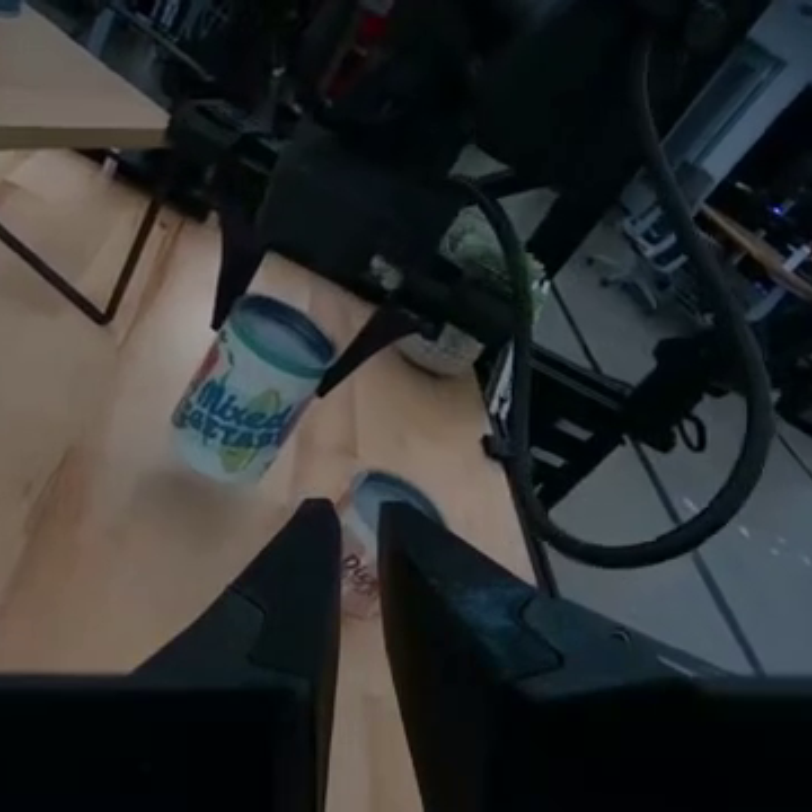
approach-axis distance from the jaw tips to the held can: 25.1 cm
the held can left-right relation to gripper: left
